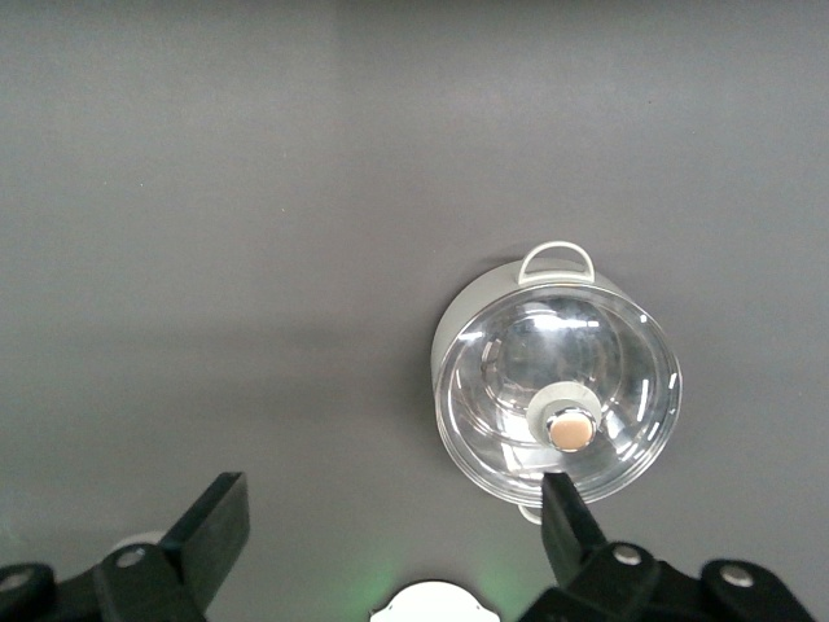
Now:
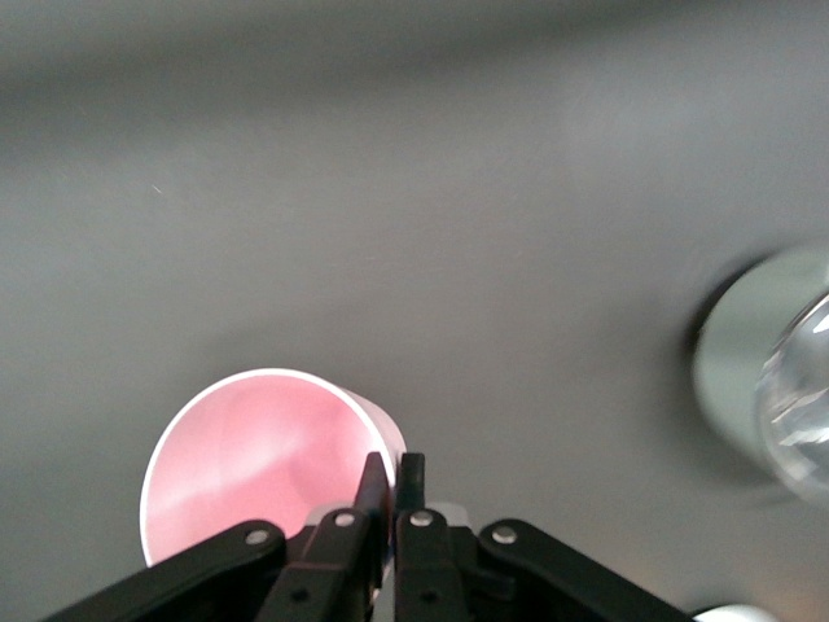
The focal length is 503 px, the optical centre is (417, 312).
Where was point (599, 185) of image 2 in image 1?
[361, 162]
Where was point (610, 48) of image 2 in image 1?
[385, 29]
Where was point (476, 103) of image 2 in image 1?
[249, 56]
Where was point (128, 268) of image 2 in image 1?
out of view
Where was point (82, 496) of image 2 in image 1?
out of view
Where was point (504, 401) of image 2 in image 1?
[253, 354]
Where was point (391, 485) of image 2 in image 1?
on the gripper
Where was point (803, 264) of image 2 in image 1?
[514, 273]
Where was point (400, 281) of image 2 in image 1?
[162, 219]
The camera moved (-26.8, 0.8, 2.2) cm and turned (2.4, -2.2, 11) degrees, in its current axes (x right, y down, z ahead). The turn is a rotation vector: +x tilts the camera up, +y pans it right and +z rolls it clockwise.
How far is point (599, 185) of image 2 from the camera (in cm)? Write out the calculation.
In image 1: (361, 162)
Lens distortion: small
With the camera's turn undone = (361, 162) rotated by (-2.4, 2.2, -11) degrees = (356, 197)
Parallax in x = 356 − 599 = -243 px
Pixels from centre = 356 − 417 = -61 px
Depth = (focal length × move right − pixels from centre × move ahead) / parallax = (503 × (-26.8) − (-61) × 2.2) / (-243) = (-13480.4 − (-134.2)) / (-243) = -13346.2 / (-243) = 54.9 cm
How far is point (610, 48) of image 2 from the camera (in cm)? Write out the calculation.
In image 1: (385, 29)
Lens distortion: small
With the camera's turn undone = (385, 29) rotated by (-2.4, 2.2, -11) degrees = (355, 66)
Parallax in x = 355 − 610 = -255 px
Pixels from centre = 355 − 417 = -62 px
Depth = (focal length × move right − pixels from centre × move ahead) / parallax = (503 × (-26.8) − (-62) × 2.2) / (-255) = (-13480.4 − (-136.4)) / (-255) = -13344 / (-255) = 52.3 cm
